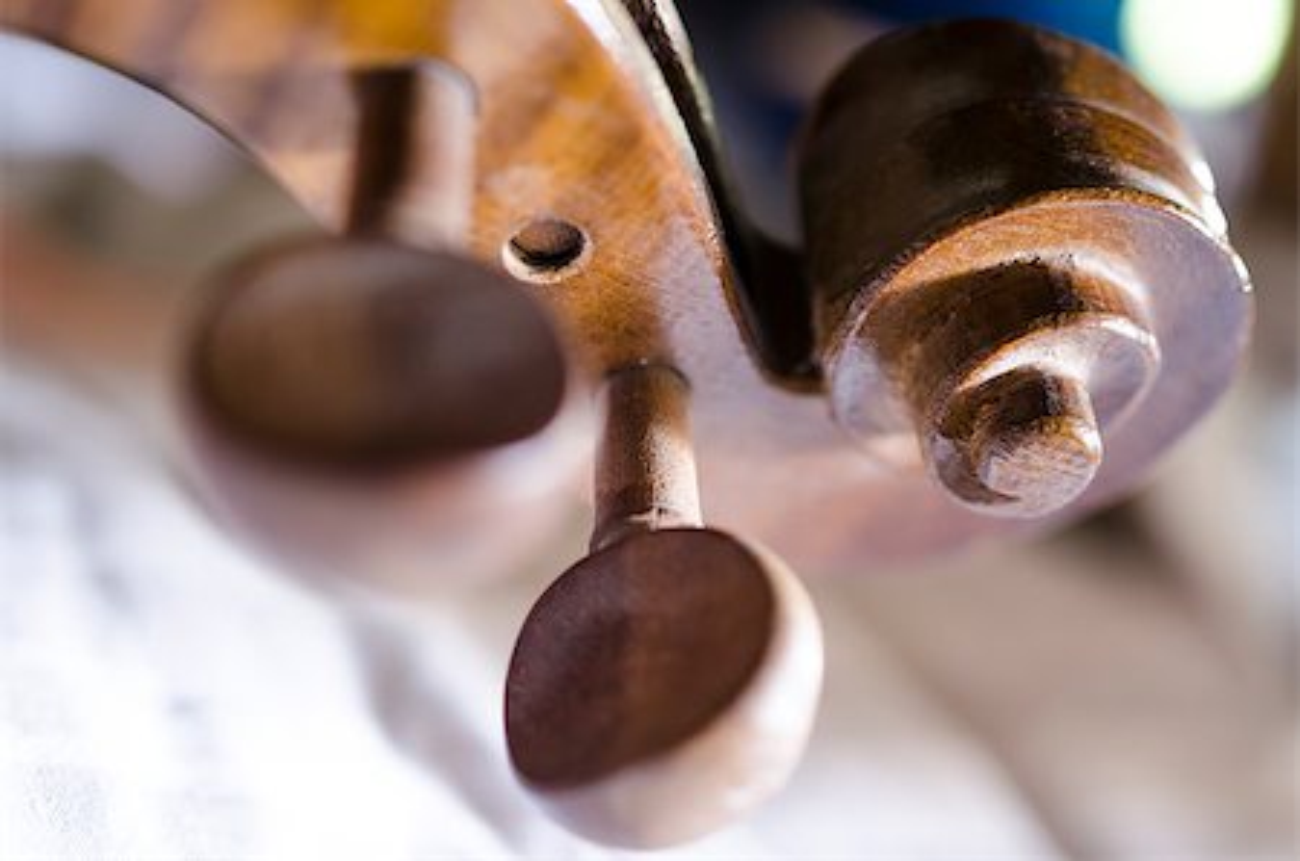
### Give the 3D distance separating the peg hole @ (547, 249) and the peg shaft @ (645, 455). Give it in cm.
It comes to 1.9 cm.

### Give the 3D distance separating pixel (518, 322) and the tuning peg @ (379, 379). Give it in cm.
It comes to 1.2 cm.

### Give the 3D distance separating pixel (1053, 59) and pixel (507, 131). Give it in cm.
It comes to 4.0 cm.

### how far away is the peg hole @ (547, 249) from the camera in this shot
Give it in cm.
Close to 20.2 cm.

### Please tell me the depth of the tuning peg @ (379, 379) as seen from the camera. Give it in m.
Roughly 0.188 m from the viewpoint.

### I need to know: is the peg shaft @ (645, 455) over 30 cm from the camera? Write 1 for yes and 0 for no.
0

